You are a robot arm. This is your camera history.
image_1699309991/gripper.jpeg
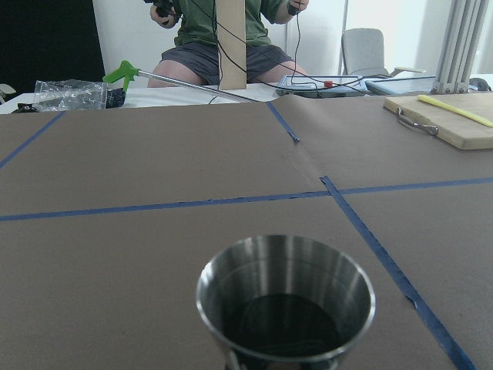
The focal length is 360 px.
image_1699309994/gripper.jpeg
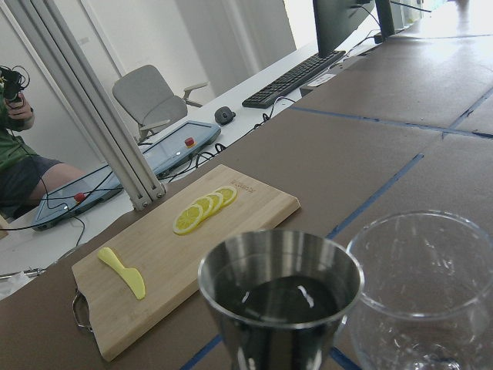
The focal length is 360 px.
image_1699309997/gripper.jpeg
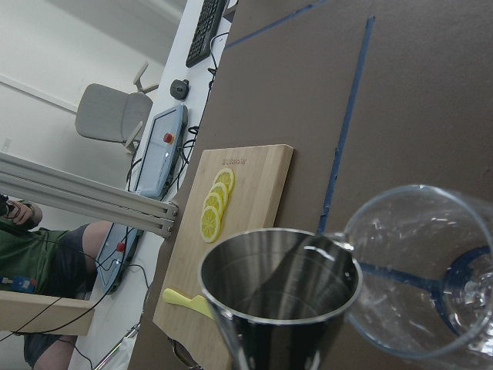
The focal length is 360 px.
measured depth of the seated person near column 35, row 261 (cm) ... 148.7
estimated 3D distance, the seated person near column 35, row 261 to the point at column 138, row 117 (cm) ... 108.5
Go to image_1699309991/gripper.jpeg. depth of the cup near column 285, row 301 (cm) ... 17.0
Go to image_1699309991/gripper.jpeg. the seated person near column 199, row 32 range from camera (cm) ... 158.2
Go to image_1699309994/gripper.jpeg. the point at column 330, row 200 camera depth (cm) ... 53.3
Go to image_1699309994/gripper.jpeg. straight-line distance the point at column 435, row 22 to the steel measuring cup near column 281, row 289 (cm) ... 107.6
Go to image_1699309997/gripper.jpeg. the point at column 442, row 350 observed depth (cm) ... 12.3
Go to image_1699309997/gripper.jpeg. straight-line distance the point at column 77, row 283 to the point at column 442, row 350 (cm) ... 161.1
